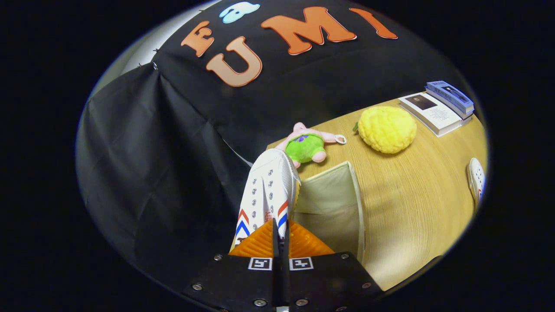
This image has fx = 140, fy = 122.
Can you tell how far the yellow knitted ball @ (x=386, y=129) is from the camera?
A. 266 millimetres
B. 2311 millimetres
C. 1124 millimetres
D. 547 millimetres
A
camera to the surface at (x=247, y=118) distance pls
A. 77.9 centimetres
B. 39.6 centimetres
A
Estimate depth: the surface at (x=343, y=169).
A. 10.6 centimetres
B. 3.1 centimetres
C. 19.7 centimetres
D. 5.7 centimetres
C
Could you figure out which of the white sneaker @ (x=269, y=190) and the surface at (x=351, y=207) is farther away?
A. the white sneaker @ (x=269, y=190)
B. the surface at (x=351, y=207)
B
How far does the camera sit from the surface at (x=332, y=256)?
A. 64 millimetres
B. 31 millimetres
A
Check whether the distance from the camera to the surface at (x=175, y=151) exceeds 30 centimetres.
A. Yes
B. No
A
